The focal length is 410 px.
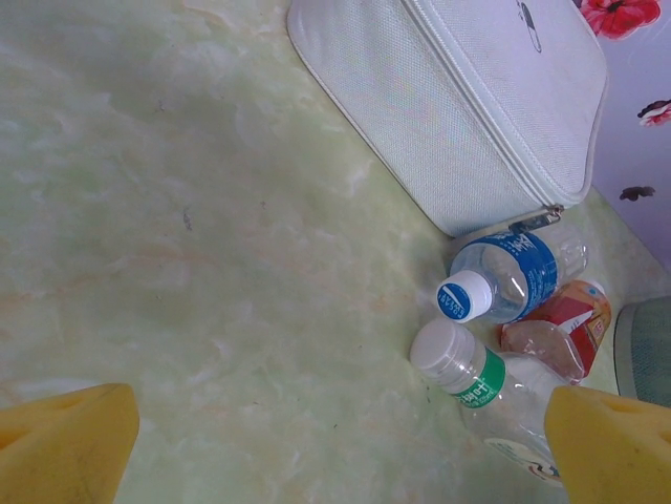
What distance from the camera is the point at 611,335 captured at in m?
0.479

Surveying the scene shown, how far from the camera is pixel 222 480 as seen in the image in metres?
0.185

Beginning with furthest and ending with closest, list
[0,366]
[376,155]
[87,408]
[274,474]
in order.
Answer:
[376,155], [274,474], [0,366], [87,408]

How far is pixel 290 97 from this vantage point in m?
0.266

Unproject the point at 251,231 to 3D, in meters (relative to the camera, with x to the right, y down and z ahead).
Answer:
(-0.046, -0.011, 0.225)

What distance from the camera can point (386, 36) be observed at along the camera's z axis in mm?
239

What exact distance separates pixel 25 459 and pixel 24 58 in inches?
7.38

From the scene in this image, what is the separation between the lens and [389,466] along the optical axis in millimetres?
242

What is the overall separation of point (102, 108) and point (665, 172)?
0.670 meters

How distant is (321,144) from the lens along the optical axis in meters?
0.272

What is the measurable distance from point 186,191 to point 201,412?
10.7cm

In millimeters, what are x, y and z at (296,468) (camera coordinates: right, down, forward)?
(-20, 110, 207)

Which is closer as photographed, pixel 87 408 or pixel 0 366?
pixel 87 408

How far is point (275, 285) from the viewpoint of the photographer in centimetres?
22.6

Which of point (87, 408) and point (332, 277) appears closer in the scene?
point (87, 408)

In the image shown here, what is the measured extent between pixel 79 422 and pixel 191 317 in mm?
123

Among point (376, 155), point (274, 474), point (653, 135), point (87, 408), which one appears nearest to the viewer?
point (87, 408)

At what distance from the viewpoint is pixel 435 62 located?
23.5 centimetres

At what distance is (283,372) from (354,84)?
0.606ft

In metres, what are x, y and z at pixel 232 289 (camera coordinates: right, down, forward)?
(-0.053, 0.019, 0.210)

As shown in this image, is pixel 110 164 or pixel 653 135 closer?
pixel 110 164

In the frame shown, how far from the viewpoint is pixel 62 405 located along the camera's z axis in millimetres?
76

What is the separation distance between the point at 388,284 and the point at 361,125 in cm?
11.2
